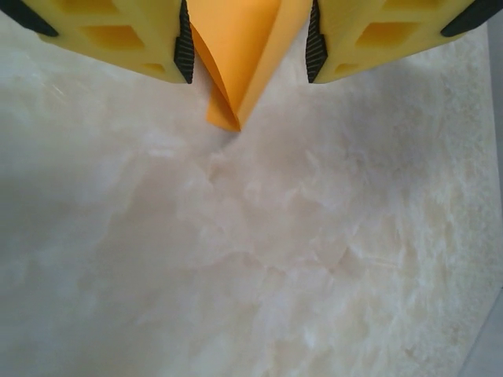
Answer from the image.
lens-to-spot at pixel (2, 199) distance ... 110 mm
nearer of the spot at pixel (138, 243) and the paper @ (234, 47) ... the spot at pixel (138, 243)
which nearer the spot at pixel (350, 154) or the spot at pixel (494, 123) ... the spot at pixel (350, 154)
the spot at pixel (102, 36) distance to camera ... 69 mm
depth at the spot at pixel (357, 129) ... 273 mm
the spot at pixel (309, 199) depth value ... 226 mm
